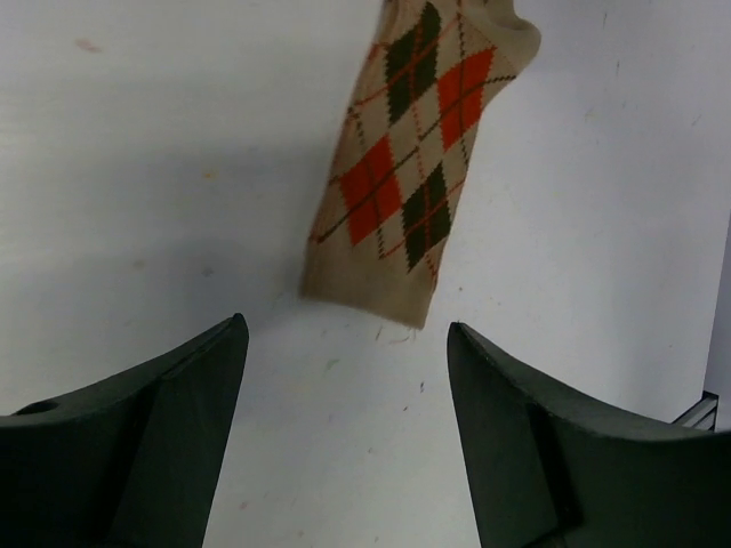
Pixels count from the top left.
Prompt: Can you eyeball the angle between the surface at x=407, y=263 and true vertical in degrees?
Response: 83°

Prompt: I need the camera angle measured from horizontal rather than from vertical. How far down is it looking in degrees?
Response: 54°

